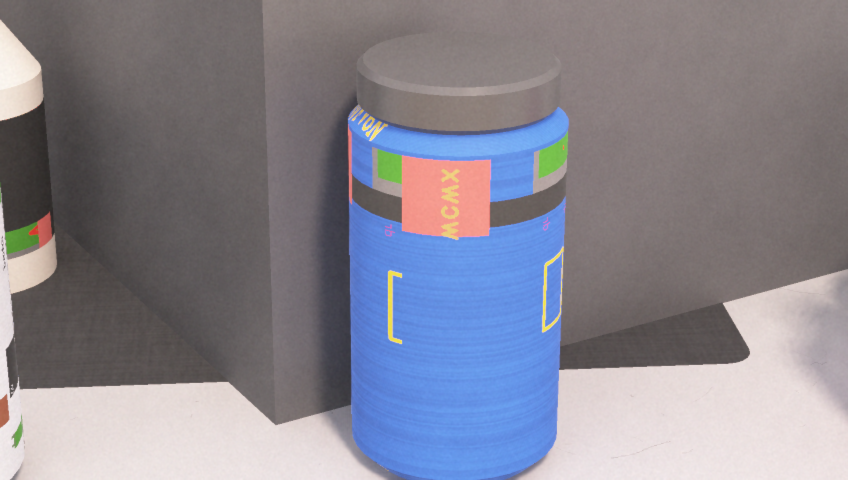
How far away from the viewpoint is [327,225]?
0.604 m

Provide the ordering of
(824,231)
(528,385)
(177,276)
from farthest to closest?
(824,231) → (177,276) → (528,385)

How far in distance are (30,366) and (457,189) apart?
21.0 cm

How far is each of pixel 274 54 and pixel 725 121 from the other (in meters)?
0.200

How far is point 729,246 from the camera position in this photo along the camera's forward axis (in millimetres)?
708

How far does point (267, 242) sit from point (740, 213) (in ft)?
0.686

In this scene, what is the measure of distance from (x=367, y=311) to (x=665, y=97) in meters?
0.164

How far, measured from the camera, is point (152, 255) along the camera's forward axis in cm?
69.4

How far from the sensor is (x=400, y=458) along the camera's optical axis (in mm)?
577

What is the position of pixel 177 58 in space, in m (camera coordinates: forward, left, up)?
(0.632, 0.088, 0.064)

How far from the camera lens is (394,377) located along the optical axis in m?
0.567

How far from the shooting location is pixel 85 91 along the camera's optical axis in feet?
2.373

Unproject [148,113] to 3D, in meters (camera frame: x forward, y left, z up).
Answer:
(0.667, 0.103, 0.047)

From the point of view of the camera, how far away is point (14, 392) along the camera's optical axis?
57.3 centimetres

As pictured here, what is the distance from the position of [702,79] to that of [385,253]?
7.02 inches

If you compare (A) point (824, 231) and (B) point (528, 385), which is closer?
(B) point (528, 385)

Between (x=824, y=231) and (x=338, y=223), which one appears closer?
(x=338, y=223)

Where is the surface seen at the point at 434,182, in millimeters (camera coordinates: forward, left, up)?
(536, -3, 17)

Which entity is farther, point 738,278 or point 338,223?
point 738,278

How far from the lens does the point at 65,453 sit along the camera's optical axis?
0.602 metres

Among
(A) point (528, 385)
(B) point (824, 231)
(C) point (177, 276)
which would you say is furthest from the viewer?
(B) point (824, 231)

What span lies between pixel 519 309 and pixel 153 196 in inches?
7.28

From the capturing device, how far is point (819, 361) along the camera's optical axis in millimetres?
669
